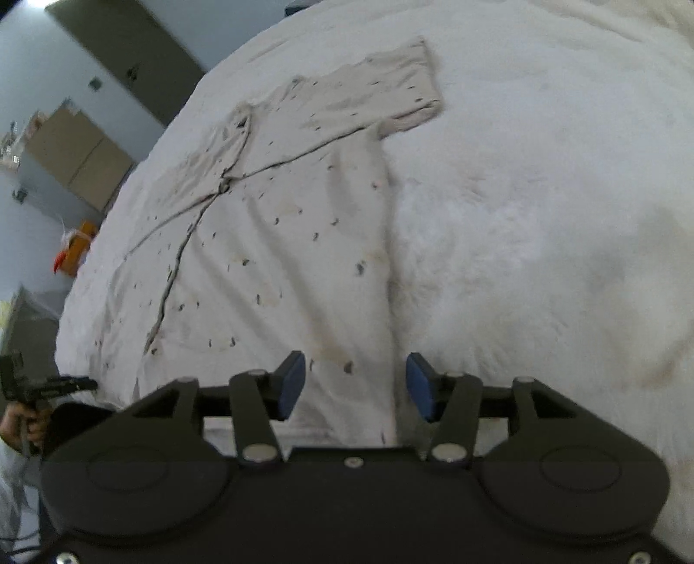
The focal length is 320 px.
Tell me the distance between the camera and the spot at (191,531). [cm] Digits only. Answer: 3.6
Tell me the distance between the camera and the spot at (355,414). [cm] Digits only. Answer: 15.8
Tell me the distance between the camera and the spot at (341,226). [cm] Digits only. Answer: 22.5
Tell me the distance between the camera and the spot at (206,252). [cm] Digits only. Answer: 31.2
